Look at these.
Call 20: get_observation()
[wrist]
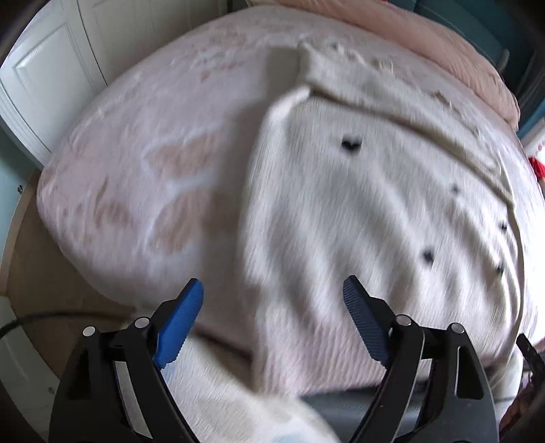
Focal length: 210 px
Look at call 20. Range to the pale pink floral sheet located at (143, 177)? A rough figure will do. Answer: 159 millimetres
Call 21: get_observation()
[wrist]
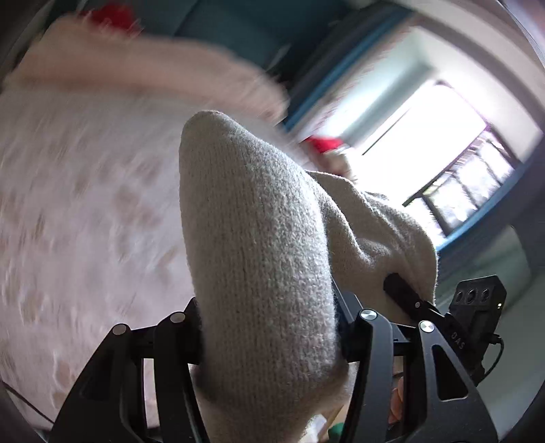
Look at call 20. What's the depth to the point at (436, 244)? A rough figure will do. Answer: 165 millimetres
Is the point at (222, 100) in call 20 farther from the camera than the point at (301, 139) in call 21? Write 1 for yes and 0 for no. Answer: 0
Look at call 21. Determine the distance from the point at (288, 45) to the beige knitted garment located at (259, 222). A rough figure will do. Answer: 2291 millimetres
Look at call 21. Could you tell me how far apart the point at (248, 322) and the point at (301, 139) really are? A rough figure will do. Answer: 2228 millimetres
